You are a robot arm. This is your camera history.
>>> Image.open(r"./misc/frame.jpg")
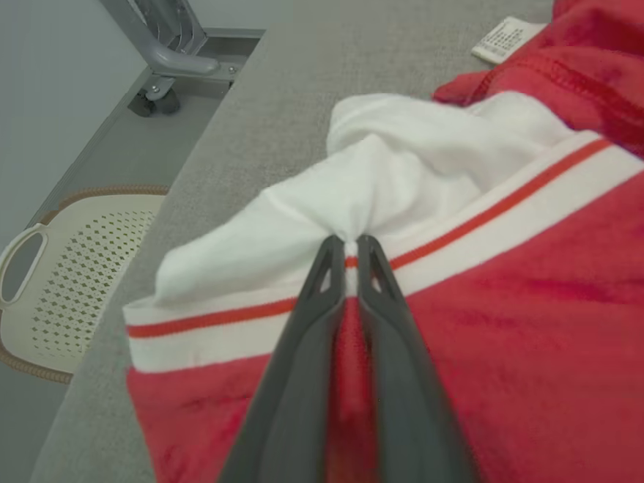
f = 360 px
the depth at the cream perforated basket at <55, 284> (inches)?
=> 19.1
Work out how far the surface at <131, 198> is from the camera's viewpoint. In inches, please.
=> 21.0
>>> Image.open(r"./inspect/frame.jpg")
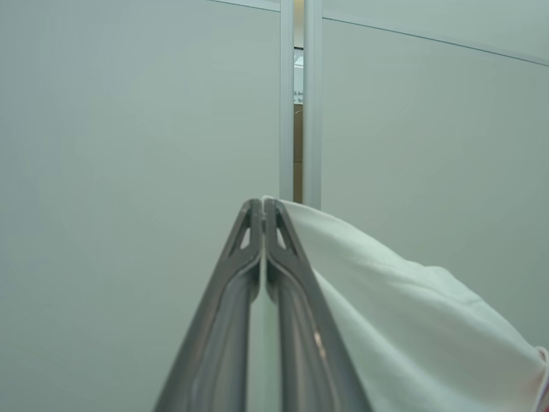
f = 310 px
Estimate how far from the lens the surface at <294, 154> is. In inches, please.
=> 24.6
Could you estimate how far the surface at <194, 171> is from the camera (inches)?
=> 22.4
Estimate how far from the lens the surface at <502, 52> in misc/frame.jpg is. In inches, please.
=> 6.8
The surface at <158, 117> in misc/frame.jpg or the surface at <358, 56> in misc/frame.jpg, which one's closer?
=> surface at <358, 56> in misc/frame.jpg
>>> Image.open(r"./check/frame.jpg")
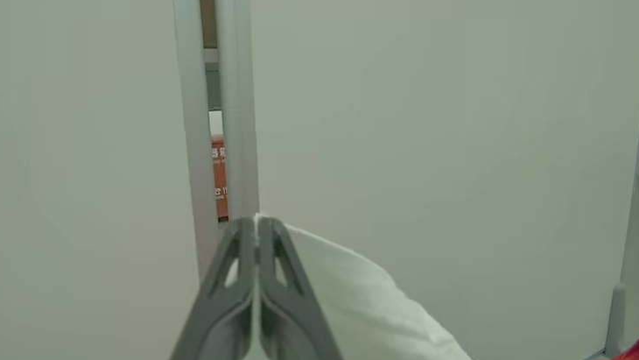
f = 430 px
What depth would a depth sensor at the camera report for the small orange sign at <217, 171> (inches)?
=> 19.4
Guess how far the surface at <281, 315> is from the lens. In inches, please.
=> 3.0
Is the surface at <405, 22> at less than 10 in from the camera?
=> no
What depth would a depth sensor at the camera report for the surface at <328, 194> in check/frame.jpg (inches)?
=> 22.4
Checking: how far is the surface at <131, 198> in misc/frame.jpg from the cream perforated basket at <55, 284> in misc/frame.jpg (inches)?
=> 5.9
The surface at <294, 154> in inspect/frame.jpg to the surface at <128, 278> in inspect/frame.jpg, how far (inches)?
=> 15.4
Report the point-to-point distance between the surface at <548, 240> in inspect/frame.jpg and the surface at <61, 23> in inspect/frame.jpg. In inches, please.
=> 46.5
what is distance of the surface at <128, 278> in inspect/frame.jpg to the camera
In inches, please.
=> 21.5
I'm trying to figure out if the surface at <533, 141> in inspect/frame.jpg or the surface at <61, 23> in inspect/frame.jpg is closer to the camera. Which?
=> surface at <61, 23> in inspect/frame.jpg
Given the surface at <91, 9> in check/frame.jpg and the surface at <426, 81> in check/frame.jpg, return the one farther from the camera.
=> surface at <426, 81> in check/frame.jpg
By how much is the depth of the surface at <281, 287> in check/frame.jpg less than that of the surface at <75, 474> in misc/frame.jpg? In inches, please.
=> 2.7
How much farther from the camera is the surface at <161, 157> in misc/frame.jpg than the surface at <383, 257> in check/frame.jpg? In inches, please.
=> 5.9
